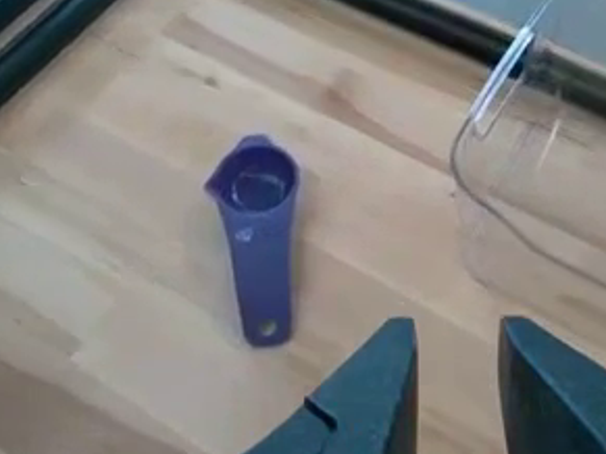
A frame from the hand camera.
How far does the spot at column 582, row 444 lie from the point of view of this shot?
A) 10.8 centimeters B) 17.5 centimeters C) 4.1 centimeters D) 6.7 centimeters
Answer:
D)
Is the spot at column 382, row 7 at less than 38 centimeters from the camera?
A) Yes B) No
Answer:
B)
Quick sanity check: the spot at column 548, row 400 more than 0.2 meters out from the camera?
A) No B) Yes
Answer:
A)
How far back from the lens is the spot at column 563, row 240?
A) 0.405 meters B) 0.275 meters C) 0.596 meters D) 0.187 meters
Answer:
A)
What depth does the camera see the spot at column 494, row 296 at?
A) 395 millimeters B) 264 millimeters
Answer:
A)
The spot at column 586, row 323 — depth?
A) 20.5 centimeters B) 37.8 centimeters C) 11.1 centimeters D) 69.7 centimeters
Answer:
B)
